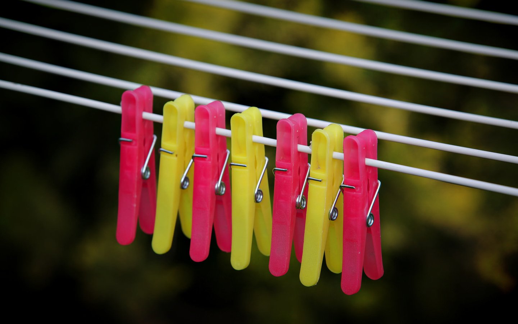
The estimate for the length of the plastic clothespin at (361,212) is 0.072 m.
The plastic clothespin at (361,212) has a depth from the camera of 0.351 m.
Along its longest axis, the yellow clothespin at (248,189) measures 0.073 m.
